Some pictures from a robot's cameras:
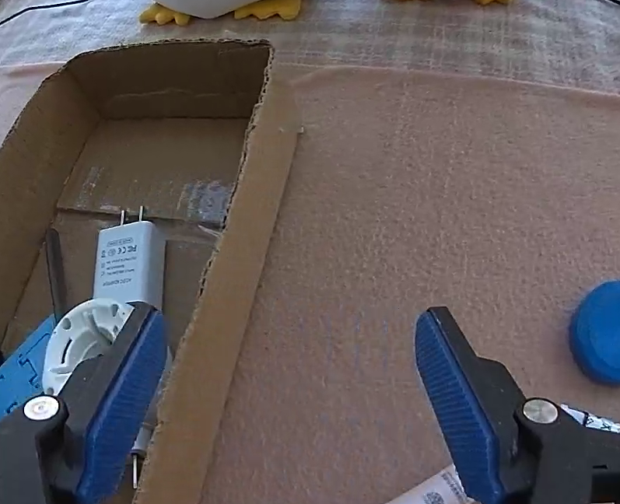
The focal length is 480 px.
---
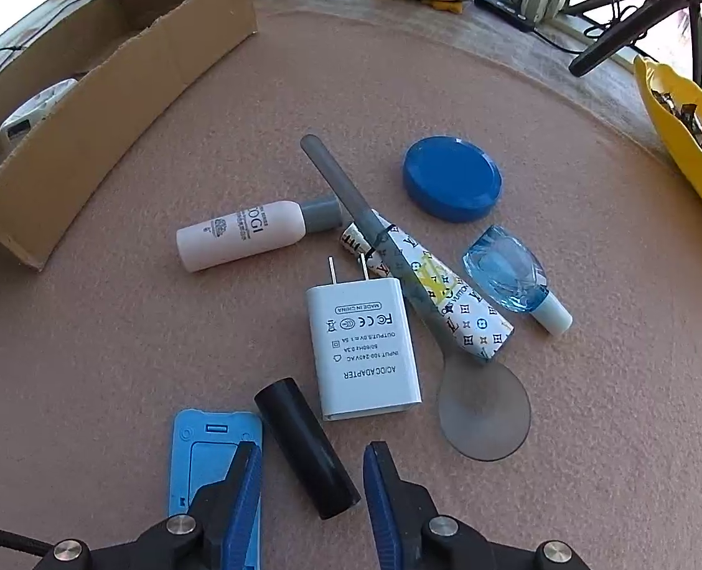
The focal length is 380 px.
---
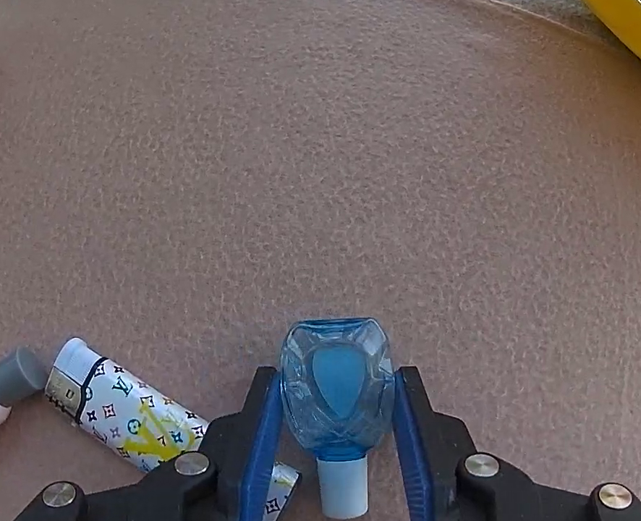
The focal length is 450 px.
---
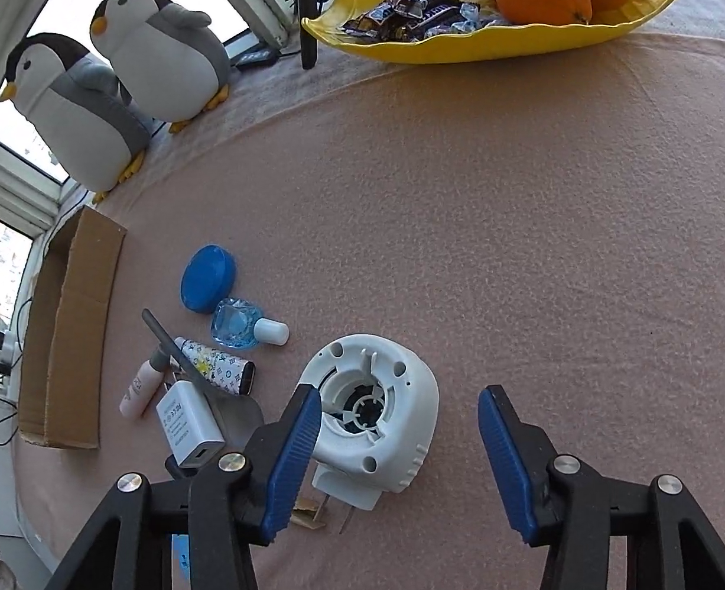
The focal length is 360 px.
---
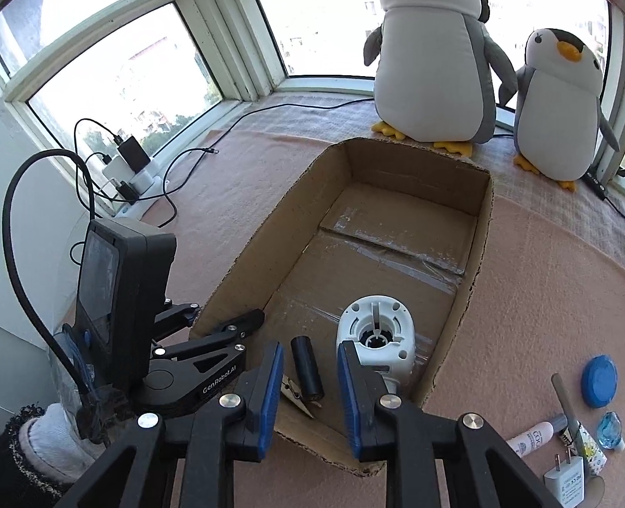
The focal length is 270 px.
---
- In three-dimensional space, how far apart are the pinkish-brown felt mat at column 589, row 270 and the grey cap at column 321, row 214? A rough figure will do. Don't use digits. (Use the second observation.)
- fourteen centimetres
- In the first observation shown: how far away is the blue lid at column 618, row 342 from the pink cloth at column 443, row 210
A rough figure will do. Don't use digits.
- twelve centimetres
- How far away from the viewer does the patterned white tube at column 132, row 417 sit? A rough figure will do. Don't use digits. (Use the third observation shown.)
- twelve centimetres
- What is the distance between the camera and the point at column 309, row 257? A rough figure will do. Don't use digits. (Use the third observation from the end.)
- fourteen centimetres
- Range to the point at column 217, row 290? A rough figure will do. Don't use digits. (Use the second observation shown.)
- sixteen centimetres
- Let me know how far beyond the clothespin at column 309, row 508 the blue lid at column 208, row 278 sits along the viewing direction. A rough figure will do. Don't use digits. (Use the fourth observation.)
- eight centimetres
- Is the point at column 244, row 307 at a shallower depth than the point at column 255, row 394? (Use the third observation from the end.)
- no
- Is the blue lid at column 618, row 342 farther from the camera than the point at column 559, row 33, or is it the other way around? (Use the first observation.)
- the point at column 559, row 33
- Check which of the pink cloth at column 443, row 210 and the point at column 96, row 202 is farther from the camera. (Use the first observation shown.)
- the point at column 96, row 202
